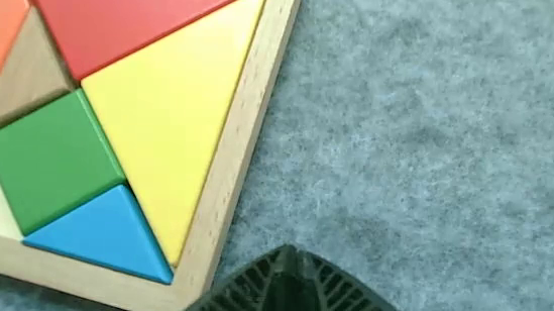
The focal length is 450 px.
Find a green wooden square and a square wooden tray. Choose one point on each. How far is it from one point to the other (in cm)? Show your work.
Green wooden square: pixel (53, 160), depth: about 13.6 cm
Square wooden tray: pixel (261, 103), depth: about 14.2 cm
Difference across the image: about 6.3 cm
Depth difference = 14.2 - 13.6 = 0.6 cm
Straight-line distance = sqrt(difference across the image^2 + depth difference^2) = sqrt(6.3^2 + 0.6^2) = 6.3 cm
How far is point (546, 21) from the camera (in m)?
0.154
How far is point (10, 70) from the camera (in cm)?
14.2
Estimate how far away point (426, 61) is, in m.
0.151
